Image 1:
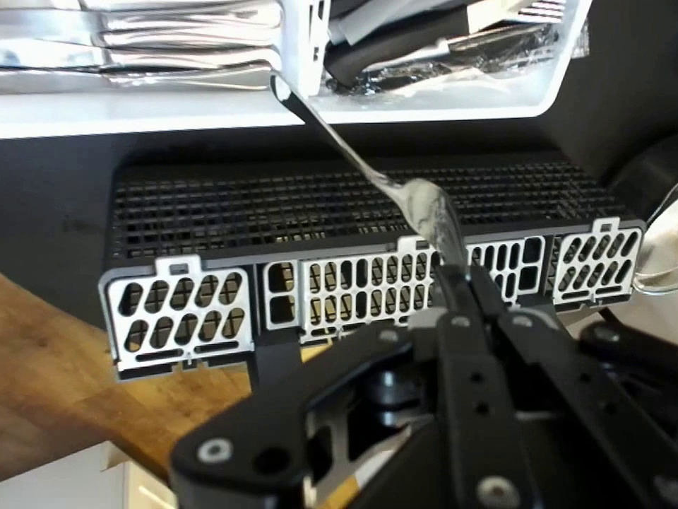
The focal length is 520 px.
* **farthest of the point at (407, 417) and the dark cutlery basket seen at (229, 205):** dark cutlery basket seen at (229, 205)
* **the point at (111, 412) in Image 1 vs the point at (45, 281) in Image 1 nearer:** point at (45, 281) in Image 1
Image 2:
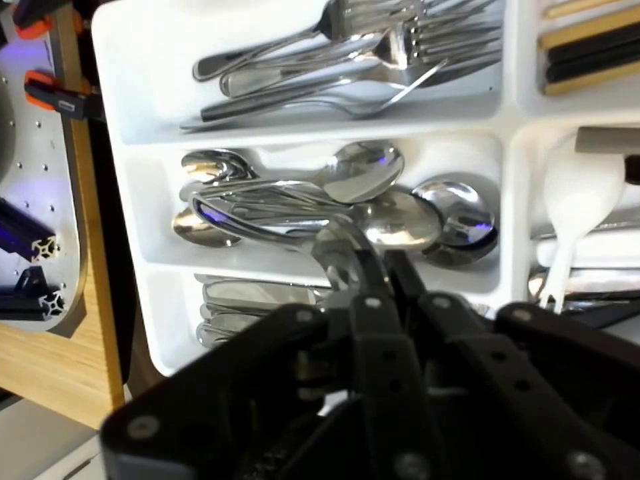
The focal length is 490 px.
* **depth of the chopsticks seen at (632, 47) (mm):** 243
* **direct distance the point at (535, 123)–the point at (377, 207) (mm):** 105
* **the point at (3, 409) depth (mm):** 1452
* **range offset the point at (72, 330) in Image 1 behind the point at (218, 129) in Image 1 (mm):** 1122
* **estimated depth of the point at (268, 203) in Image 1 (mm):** 398
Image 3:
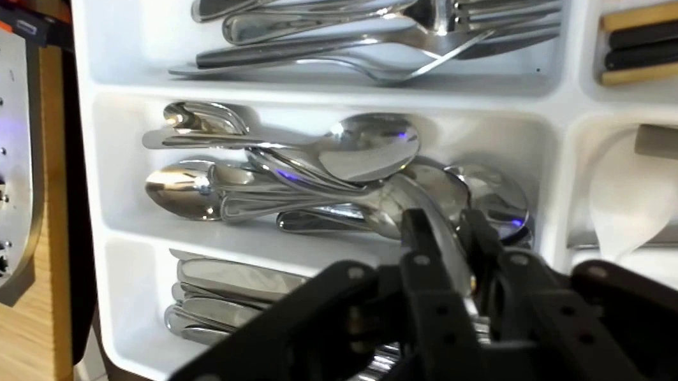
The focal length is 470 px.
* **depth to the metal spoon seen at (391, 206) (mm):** 252
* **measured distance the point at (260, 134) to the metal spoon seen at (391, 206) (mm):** 98
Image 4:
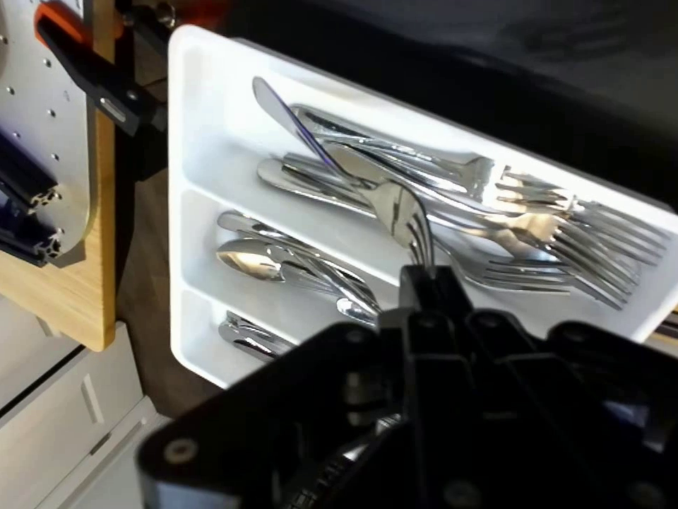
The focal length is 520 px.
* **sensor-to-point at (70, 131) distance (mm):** 396
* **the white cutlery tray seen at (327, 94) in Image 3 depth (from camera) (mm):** 232
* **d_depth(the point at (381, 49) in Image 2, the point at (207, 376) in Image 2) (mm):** 197
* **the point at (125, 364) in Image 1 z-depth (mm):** 368
